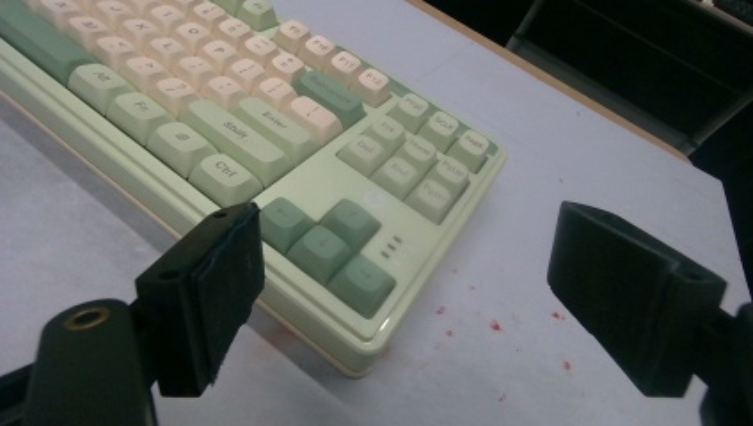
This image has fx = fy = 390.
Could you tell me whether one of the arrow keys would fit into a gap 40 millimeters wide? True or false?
True
